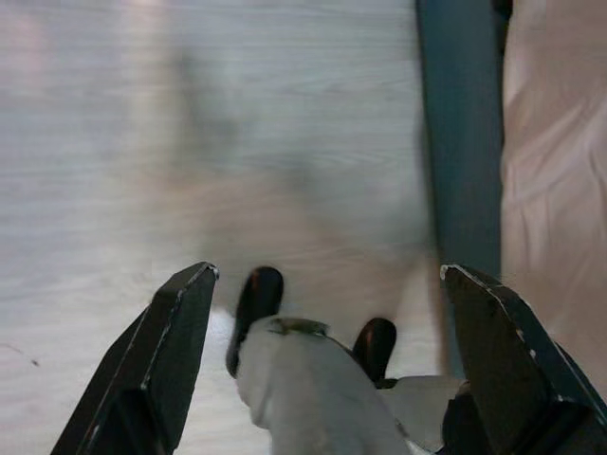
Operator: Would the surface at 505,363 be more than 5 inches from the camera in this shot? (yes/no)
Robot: no
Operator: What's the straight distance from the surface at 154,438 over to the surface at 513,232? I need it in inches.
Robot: 21.0 inches
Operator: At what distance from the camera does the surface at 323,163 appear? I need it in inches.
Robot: 27.7 inches
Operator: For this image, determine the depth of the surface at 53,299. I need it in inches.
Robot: 23.3 inches
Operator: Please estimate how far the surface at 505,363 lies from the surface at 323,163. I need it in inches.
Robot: 25.2 inches
